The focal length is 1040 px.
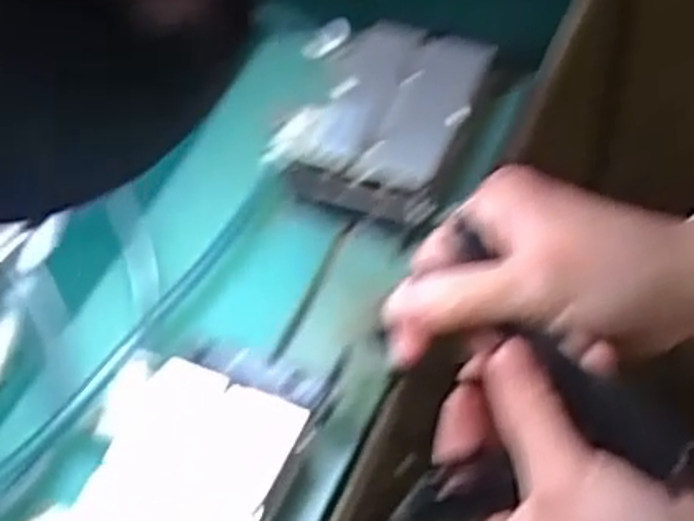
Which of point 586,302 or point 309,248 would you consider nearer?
point 586,302

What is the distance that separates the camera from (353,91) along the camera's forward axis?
41.9 centimetres

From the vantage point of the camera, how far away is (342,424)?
0.355 m

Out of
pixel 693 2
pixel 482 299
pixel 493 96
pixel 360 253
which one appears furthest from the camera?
pixel 693 2

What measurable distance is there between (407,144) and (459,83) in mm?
36

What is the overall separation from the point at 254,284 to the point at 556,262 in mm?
112

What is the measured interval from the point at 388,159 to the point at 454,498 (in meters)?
0.129

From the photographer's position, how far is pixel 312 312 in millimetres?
385

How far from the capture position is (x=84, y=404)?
1.158 feet

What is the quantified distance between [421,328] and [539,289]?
4.2 cm

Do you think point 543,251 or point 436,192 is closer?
point 543,251

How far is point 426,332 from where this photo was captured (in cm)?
35.4

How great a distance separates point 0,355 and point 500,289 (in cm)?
18.4

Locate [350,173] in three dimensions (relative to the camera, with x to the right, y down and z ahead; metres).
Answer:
(0.001, -0.033, 0.397)

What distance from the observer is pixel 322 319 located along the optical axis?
38.4 cm

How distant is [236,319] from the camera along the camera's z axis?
1.253 ft

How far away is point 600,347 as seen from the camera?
1.165ft

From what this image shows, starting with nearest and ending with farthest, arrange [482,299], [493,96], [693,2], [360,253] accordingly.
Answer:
1. [482,299]
2. [360,253]
3. [493,96]
4. [693,2]

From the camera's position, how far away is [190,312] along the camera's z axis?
378 millimetres

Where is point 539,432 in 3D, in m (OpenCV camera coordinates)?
(0.063, 0.057, 0.343)

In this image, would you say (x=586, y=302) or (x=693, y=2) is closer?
(x=586, y=302)

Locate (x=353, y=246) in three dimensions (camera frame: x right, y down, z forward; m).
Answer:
(0.002, -0.005, 0.392)

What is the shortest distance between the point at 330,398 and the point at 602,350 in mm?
94
